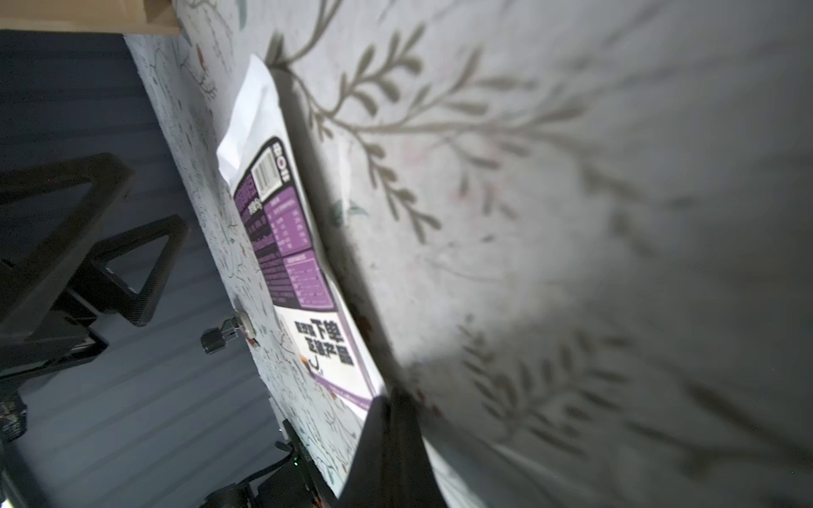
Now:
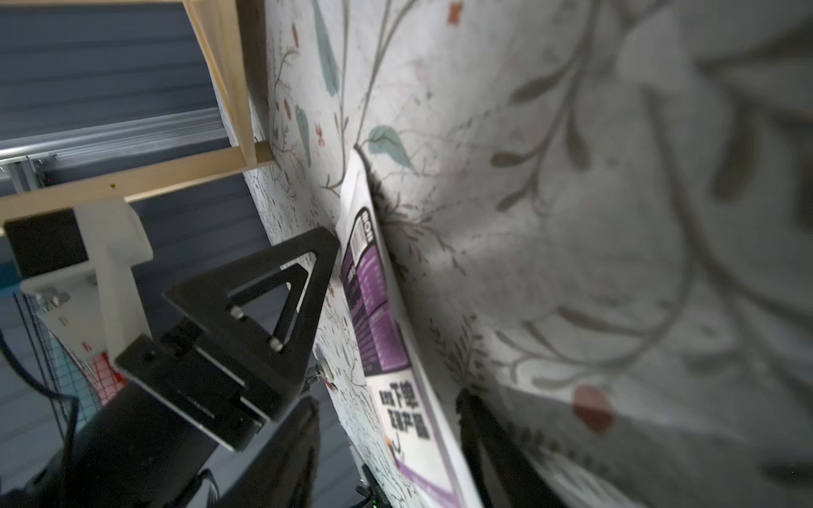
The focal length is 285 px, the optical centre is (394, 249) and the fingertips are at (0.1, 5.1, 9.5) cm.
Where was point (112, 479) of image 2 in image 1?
out of view
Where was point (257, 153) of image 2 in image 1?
[147, 5]
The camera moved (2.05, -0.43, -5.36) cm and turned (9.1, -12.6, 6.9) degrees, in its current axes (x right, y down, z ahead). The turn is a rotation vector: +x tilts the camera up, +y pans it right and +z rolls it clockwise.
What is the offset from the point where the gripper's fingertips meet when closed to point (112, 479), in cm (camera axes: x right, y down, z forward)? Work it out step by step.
Same point in image 1: out of view, so can't triangulate
Depth by eye: about 13.2 cm
Right of the camera: about -13.0 cm
Down from the camera: about 10.0 cm
Offset = (right, down, depth) - fingertips = (-13.0, 10.0, 13.2) - (0.1, 5.1, 9.5) = (-13.1, 4.9, 3.7) cm
Between the fingers? no
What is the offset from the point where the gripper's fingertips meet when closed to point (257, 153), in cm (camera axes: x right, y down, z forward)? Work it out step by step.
Same point in image 1: (147, 5)
Lens distortion: small, but non-square pixels can throw off triangulation
Depth by eye: about 26.3 cm
Right of the camera: about -12.6 cm
Down from the camera: about -8.3 cm
Offset = (right, down, depth) - fingertips = (-12.6, -8.3, 26.3) - (0.1, 5.1, 9.5) = (-12.7, -13.4, 16.8) cm
Between the fingers? no
